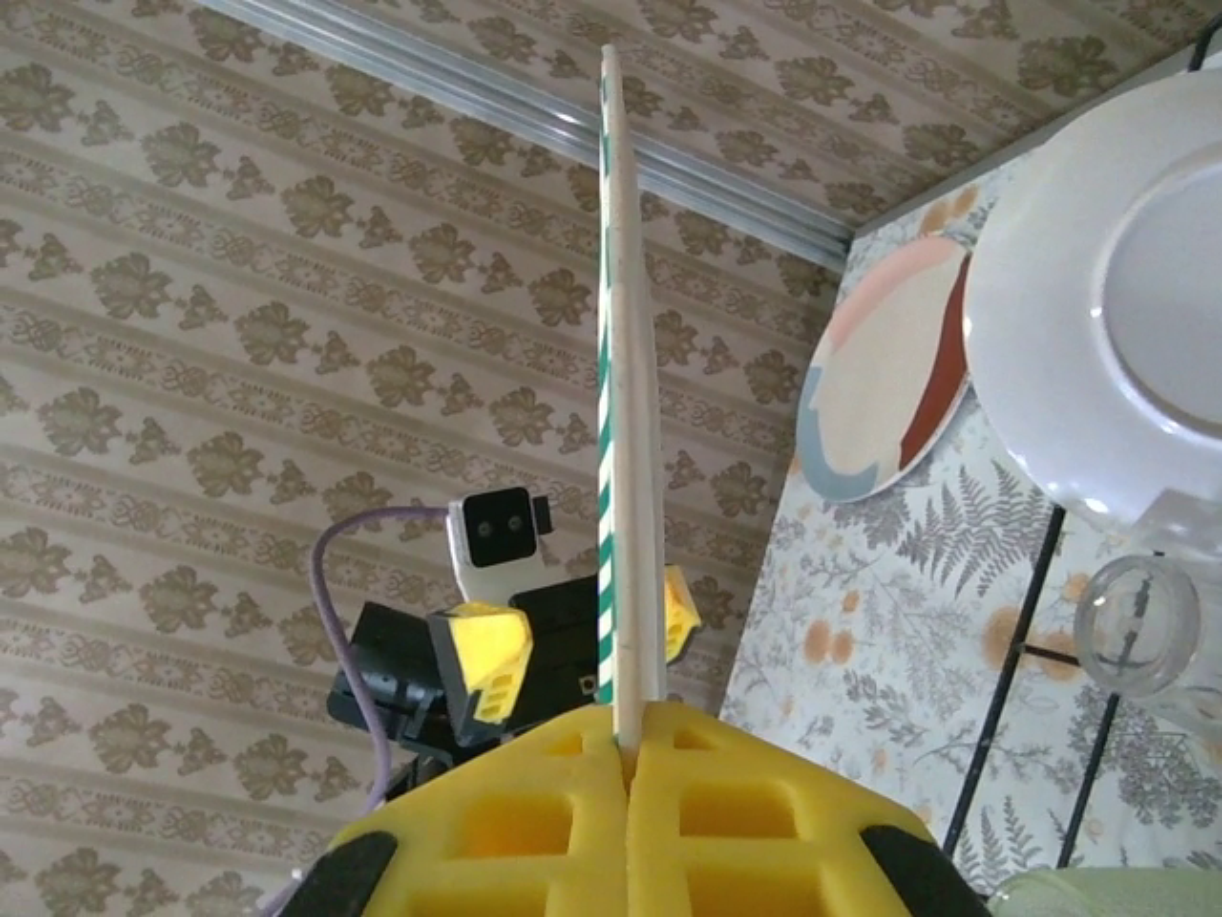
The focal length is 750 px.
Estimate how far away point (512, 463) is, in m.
0.82
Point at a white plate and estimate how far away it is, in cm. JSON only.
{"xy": [1093, 323], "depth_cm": 30.4}
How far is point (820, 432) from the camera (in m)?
0.75
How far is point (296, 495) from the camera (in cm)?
77.0
